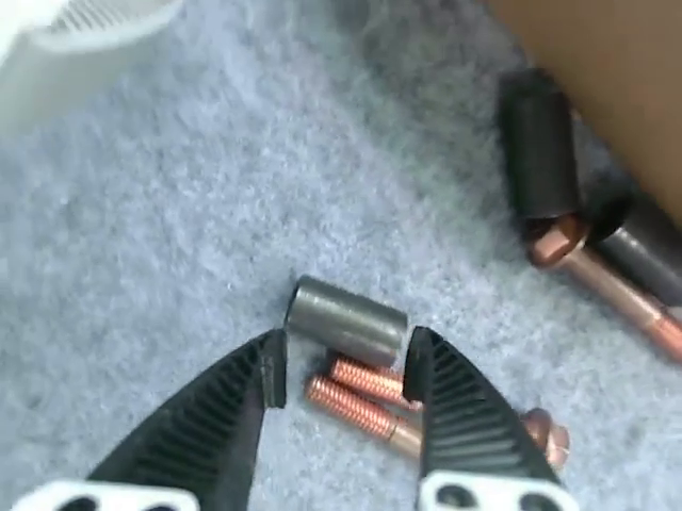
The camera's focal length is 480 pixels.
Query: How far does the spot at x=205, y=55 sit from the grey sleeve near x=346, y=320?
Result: Just about 3.7 inches.
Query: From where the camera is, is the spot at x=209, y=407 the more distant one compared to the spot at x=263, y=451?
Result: no
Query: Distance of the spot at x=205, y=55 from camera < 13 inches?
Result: yes
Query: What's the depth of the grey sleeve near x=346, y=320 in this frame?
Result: Approximately 5.8 inches.
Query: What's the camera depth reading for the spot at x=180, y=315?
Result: The spot at x=180, y=315 sits about 6.2 inches away.
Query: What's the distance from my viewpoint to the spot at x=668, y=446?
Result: The depth is 6.6 inches.
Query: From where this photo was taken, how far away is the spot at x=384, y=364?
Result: It's about 5.9 inches away.
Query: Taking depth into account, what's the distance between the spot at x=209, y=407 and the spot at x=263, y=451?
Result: 2.9 inches
